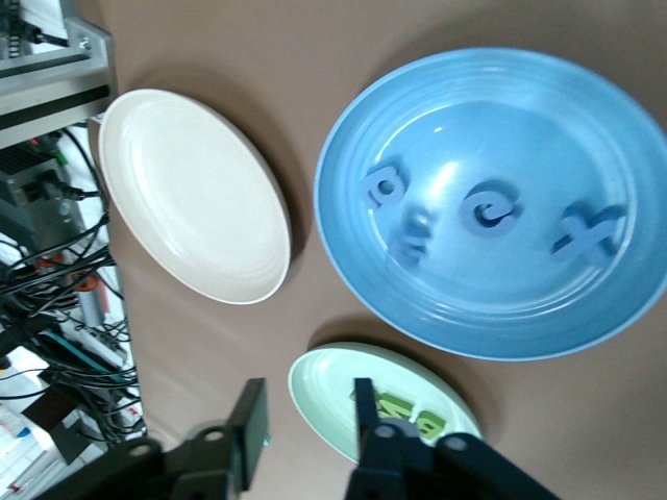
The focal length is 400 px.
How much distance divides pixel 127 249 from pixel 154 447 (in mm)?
392

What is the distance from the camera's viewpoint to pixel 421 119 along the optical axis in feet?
0.687

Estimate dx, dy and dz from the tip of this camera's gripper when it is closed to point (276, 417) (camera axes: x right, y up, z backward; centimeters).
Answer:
(-6.5, -15.2, -35.1)

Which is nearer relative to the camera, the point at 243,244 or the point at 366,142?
the point at 366,142

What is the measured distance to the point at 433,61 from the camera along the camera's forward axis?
178 millimetres

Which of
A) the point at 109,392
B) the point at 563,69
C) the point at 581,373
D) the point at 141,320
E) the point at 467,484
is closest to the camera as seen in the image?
the point at 467,484

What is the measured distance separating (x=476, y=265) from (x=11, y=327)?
70.8 centimetres

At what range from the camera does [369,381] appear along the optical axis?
6.00 inches

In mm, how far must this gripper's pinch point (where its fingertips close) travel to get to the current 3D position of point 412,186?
135

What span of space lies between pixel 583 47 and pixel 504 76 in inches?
1.44

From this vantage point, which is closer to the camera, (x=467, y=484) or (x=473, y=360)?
(x=467, y=484)

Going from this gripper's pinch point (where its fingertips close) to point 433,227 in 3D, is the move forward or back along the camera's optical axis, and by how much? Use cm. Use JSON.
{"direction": "forward", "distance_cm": 8.4}

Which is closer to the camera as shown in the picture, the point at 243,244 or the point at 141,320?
the point at 243,244

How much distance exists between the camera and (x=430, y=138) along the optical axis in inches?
8.43

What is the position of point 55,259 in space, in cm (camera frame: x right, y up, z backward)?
(-34.8, -1.0, -49.7)

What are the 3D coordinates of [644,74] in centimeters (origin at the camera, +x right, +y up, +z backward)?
(13.3, 7.6, -17.2)

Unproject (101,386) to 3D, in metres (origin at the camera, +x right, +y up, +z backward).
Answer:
(-0.401, -0.232, -0.684)

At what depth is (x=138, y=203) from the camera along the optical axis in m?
0.374

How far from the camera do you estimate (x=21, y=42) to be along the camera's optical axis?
32.6cm

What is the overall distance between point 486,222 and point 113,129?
0.963 feet

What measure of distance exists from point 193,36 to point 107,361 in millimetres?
618

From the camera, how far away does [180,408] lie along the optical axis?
66.4cm

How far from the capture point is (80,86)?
0.969 ft

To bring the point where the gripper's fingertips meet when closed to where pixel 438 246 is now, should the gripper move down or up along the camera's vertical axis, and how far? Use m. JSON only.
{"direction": "up", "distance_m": 0.063}

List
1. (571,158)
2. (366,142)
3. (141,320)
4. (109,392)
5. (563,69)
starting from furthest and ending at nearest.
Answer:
(109,392) → (141,320) → (366,142) → (571,158) → (563,69)

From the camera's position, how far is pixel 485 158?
0.208 meters

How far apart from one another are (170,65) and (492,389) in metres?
0.343
